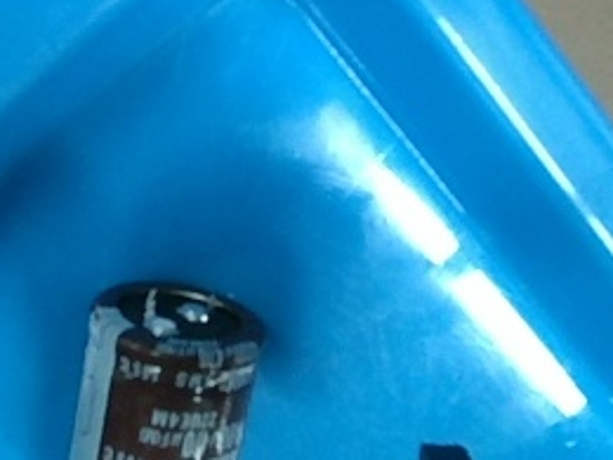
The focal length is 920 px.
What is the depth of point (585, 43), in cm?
16.9
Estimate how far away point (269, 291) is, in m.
0.172
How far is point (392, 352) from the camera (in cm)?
17.7
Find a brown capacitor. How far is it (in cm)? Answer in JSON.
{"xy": [163, 449], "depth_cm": 14.5}
